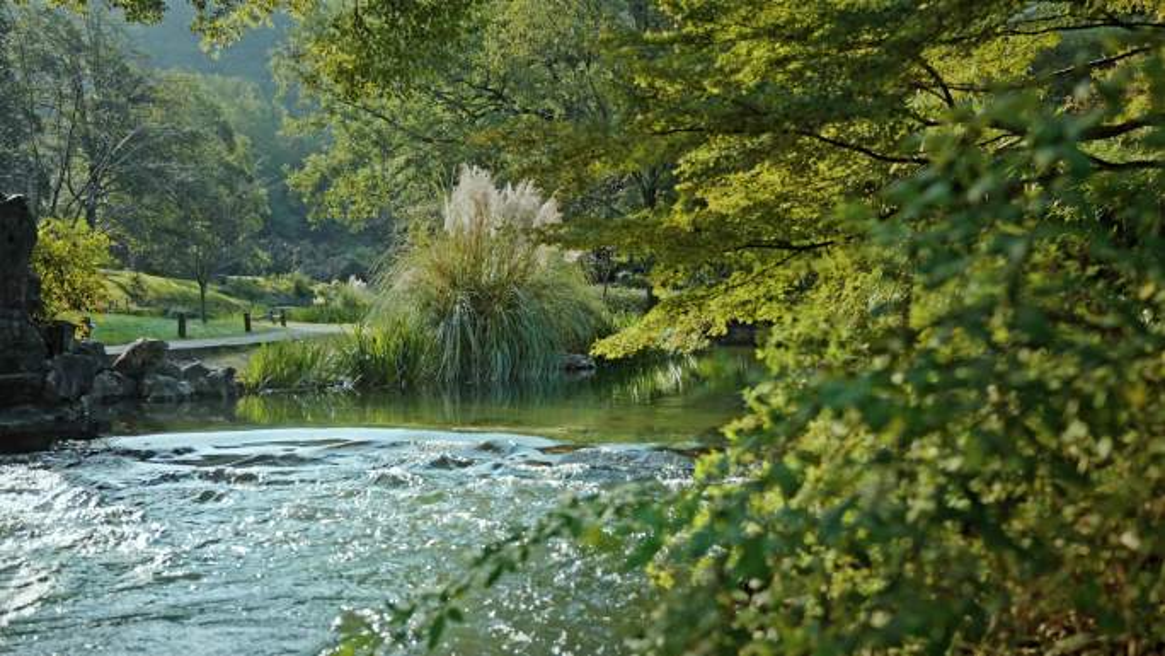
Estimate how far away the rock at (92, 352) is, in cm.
1073.4
